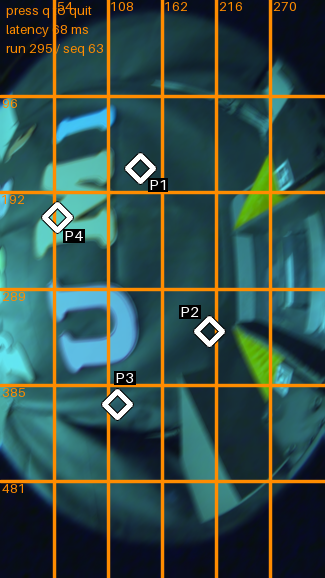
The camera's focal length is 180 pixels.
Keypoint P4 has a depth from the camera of 415 mm.
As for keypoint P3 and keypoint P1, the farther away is keypoint P3.
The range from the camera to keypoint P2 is 549 mm.
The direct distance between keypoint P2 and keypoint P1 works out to 557 mm.
